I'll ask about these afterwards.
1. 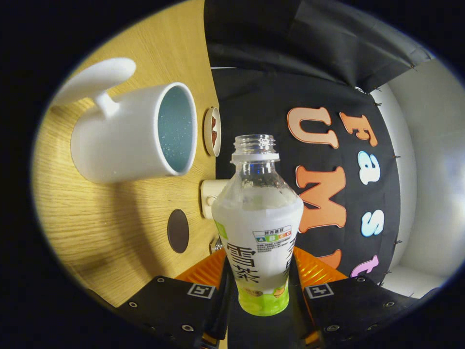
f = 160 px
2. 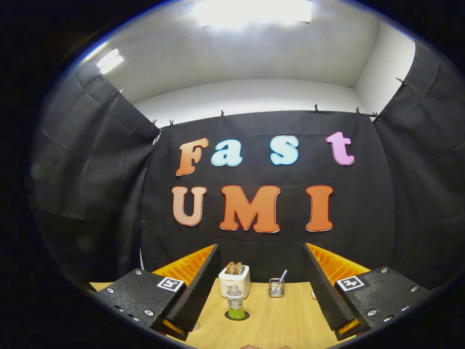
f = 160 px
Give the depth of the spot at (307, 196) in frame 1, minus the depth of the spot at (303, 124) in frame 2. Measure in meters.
-0.339
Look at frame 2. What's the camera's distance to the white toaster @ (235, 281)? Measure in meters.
0.516
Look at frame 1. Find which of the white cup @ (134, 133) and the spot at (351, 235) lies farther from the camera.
spot at (351, 235)
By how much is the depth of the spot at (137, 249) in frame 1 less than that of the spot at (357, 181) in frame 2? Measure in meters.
0.569
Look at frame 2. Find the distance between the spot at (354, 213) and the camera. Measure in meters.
0.643
